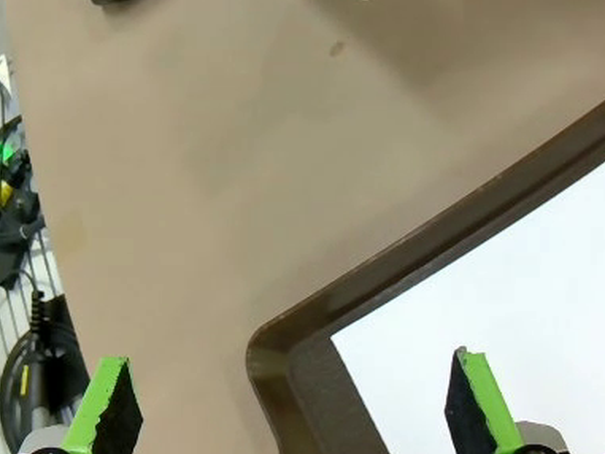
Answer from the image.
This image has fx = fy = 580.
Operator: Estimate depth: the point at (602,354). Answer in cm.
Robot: ~35.2 cm.
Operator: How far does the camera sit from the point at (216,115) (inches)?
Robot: ~21.1 in.
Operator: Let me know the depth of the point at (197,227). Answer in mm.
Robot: ~509 mm.
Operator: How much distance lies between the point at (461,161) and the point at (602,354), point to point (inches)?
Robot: ~7.2 in.
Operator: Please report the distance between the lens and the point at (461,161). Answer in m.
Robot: ~0.435 m.
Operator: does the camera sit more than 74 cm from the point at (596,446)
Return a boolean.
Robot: False
